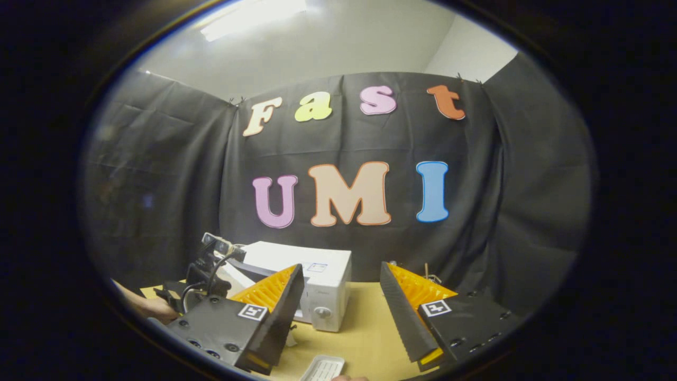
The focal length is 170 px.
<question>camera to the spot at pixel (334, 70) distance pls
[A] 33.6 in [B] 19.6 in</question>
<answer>A</answer>
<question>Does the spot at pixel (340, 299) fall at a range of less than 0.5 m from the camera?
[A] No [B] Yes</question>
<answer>B</answer>
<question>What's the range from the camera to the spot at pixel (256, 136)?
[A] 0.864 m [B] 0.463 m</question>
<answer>A</answer>
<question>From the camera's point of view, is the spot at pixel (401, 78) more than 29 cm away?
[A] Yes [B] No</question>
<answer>A</answer>
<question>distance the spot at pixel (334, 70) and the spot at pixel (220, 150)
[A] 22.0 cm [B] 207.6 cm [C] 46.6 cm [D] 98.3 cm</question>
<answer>D</answer>
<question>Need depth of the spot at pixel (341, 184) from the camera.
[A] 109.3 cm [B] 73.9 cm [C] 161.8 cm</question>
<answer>B</answer>
